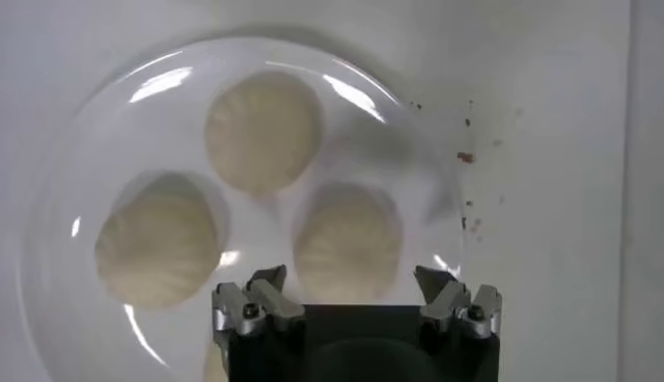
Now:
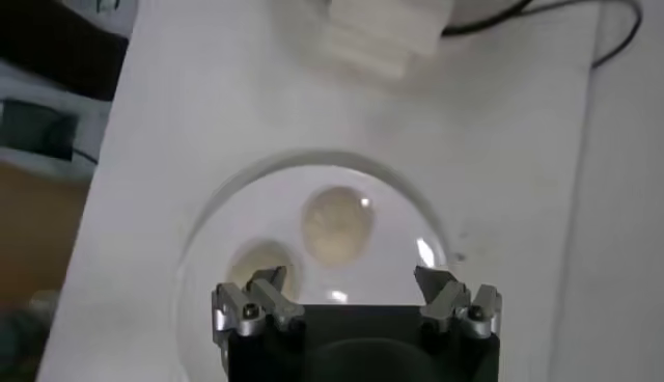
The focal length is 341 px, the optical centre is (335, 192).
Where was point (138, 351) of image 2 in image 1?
out of view
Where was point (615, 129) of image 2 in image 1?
out of view
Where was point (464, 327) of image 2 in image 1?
on the gripper
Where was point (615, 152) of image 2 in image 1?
out of view
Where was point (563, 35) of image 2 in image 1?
out of view
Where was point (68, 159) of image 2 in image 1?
out of view
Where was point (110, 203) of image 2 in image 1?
out of view
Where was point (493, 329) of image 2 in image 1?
on the gripper
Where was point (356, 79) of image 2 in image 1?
out of view
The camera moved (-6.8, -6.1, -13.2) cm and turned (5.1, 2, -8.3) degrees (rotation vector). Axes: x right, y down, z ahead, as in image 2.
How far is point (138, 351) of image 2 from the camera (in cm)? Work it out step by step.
In image 1: out of view, so can't triangulate
Estimated depth ≈ 35.4 cm
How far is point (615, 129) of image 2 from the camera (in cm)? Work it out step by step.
In image 1: out of view, so can't triangulate
Estimated depth ≈ 44.6 cm
